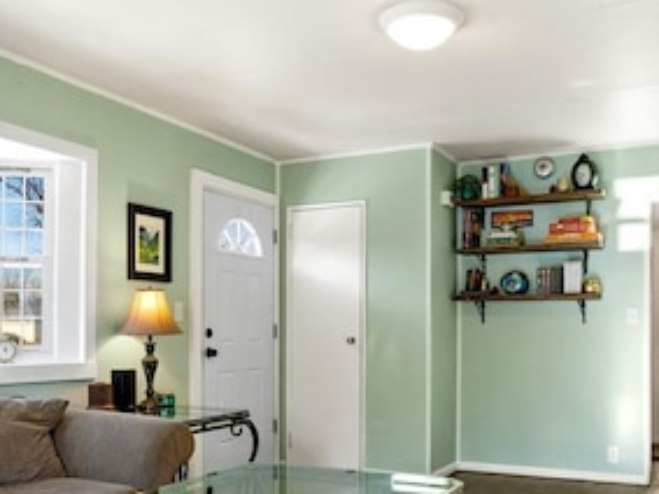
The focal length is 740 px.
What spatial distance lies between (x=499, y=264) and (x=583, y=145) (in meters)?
1.02

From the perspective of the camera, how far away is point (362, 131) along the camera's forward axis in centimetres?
506

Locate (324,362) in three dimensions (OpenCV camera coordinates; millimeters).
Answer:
(-33, 874, 5493)

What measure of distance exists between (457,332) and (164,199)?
2468 millimetres

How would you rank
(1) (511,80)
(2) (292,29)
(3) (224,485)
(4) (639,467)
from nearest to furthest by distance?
(3) (224,485) < (2) (292,29) < (1) (511,80) < (4) (639,467)

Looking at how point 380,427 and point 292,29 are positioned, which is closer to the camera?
point 292,29

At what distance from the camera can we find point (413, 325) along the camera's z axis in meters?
5.22

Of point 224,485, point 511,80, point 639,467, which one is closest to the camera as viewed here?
point 224,485

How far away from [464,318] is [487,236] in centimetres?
65

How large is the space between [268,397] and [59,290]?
2.00 m

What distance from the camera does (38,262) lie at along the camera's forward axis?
408 cm

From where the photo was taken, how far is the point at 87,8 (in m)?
3.22

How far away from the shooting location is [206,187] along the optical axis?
4.97 meters

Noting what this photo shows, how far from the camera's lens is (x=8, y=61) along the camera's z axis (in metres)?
3.70

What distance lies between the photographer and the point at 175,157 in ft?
15.6

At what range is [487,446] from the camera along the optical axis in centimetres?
545

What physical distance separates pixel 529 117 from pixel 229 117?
6.10 ft

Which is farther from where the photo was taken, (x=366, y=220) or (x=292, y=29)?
(x=366, y=220)

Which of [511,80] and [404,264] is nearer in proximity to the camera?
[511,80]

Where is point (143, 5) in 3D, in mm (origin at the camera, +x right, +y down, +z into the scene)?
(-766, -975, 3203)

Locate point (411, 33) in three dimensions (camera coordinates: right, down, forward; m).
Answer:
(0.34, -0.87, 3.23)

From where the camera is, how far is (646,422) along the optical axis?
5009 millimetres

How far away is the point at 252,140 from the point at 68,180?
152 cm
